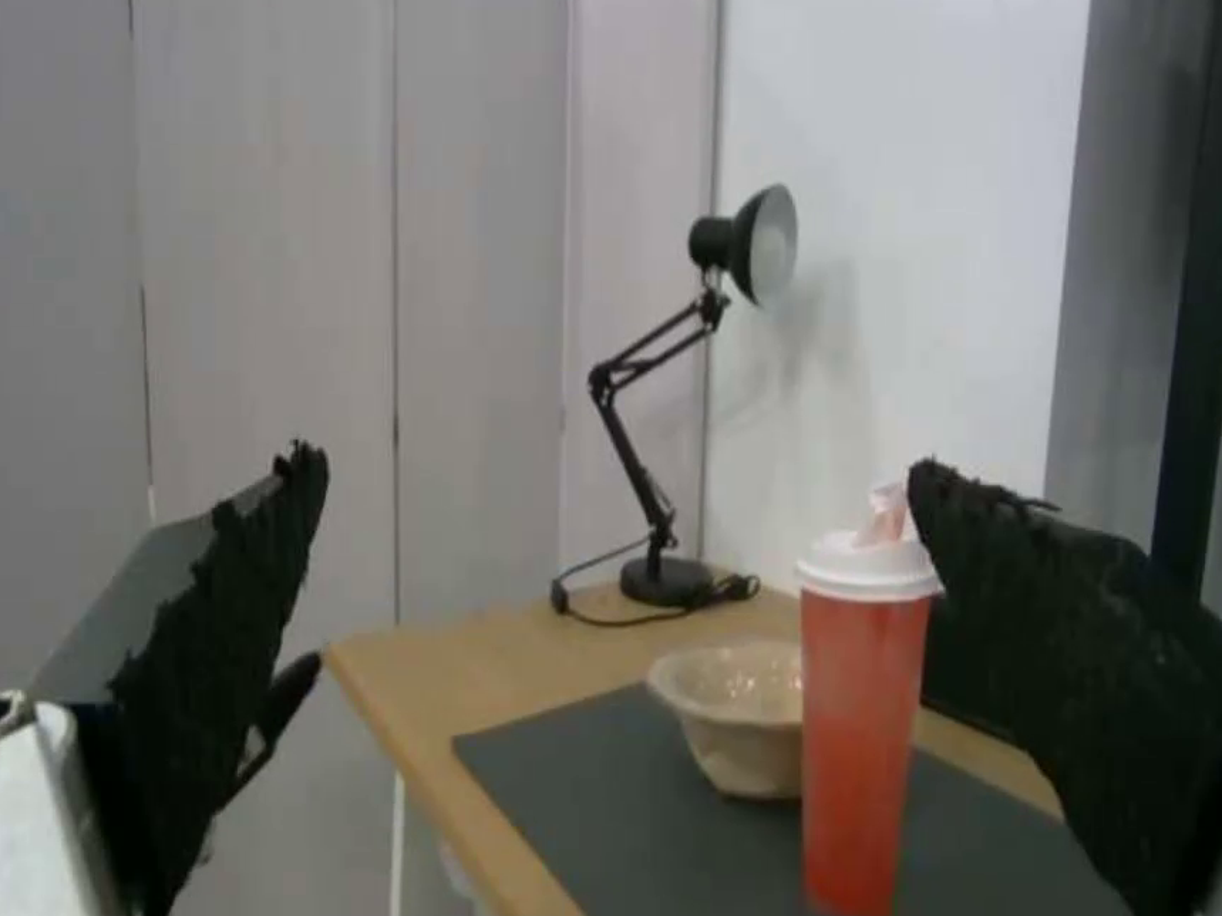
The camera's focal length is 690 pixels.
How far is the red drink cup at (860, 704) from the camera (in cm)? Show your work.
Real size ~ 7.1 cm
Edge pixels: (803, 705), (919, 703)
Size in the image = sqrt((919 - 803)**2 + (705 - 703)**2) = 116 px
Depth = focal length * real size / size in the image = 690 * 7.1 / 116 = 42.2 cm
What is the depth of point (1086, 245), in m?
0.783
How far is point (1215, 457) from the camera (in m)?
0.762
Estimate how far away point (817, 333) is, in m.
1.040
